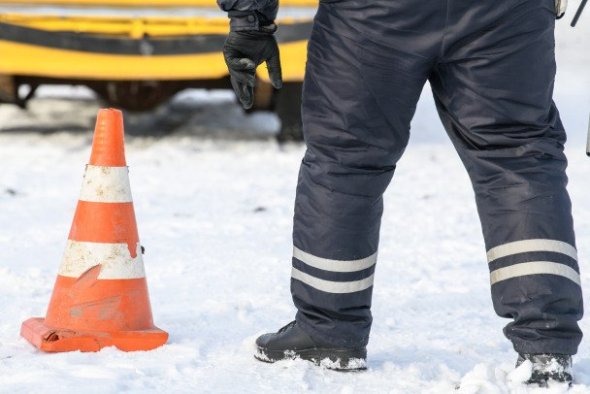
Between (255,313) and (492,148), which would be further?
(255,313)

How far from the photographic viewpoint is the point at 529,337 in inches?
172

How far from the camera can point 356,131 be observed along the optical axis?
450 centimetres

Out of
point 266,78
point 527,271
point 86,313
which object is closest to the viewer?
point 527,271

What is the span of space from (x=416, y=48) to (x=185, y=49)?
25.3 ft

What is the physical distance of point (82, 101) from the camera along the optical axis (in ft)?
64.1

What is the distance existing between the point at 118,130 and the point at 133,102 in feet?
28.3

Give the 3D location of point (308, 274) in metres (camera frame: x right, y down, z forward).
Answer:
(0.03, 0.18, 4.75)

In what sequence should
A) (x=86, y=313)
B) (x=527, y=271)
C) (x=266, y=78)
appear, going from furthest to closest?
(x=266, y=78) > (x=86, y=313) > (x=527, y=271)

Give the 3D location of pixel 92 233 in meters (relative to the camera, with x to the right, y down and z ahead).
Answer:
(-0.54, 0.10, 5.32)

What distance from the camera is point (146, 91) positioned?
14.0 meters

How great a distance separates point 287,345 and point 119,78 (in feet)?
24.8

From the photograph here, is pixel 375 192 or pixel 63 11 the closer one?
pixel 375 192

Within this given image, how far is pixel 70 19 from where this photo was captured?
12.2 m

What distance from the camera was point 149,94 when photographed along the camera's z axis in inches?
555

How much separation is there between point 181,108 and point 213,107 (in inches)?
13.1

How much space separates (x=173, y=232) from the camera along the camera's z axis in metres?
8.29

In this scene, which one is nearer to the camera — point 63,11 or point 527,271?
point 527,271

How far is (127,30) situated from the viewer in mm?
12234

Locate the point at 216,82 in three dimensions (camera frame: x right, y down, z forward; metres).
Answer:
(-0.53, -0.77, 13.61)

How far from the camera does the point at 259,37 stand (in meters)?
4.71

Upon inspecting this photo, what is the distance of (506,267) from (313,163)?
0.53m

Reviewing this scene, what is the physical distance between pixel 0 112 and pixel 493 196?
1352cm
